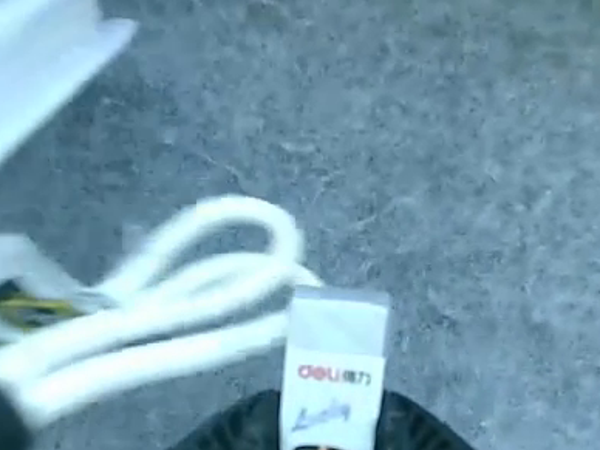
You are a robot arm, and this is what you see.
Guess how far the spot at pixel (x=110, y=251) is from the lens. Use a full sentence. The range from the camera to the spot at pixel (x=110, y=251) is 24.9 cm.
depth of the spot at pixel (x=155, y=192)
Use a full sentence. The z-distance from the camera to the spot at pixel (x=155, y=192) is 24.4 cm.
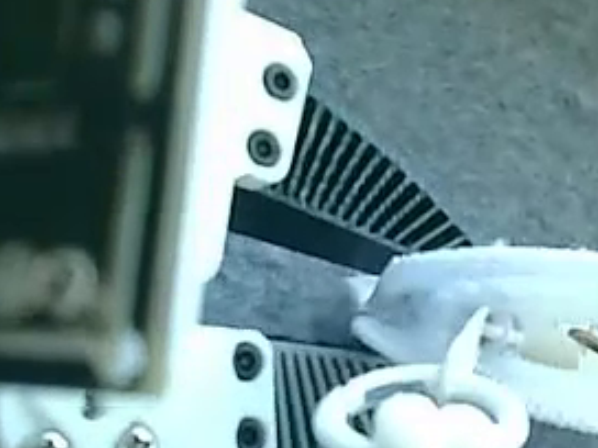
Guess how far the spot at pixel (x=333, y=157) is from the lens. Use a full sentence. The range from the camera to the spot at pixel (x=333, y=157) is 17.0 cm.
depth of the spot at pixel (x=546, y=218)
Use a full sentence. The z-distance from the camera to the spot at pixel (x=546, y=218) is 39.1 cm.
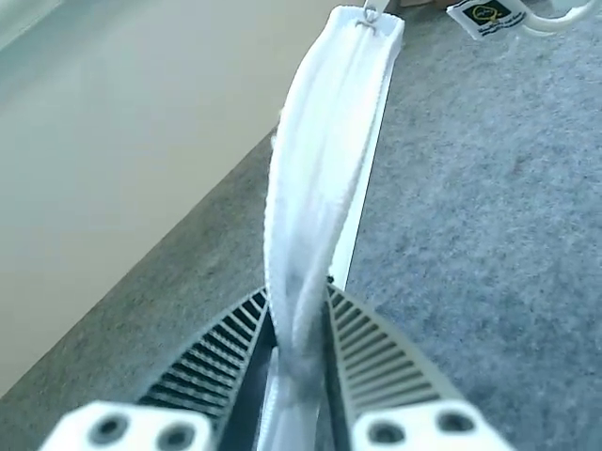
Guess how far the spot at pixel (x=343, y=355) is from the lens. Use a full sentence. The range from the camera to the spot at pixel (x=343, y=355) is 9.4 cm.
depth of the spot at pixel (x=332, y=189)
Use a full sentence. The z-distance from the camera to the spot at pixel (x=332, y=189) is 11.1 cm.
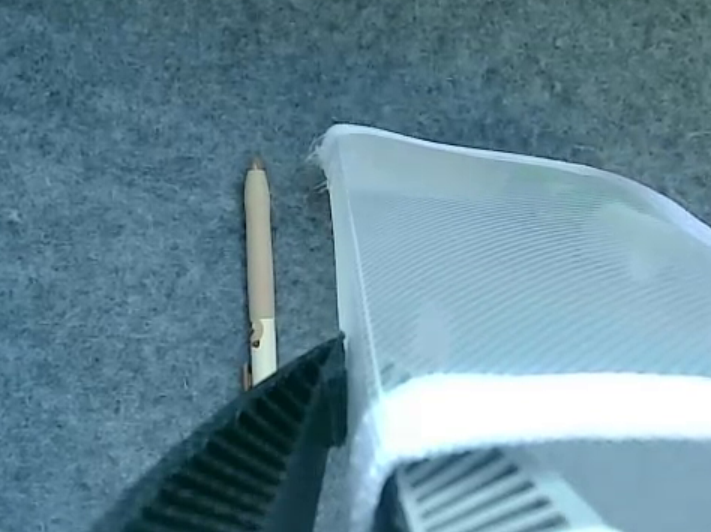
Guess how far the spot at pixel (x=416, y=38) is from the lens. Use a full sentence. The range from the camera to the spot at pixel (x=416, y=38) is 30.2 cm.
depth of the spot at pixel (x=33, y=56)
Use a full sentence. The z-distance from the camera to the spot at pixel (x=33, y=56) is 30.3 cm.
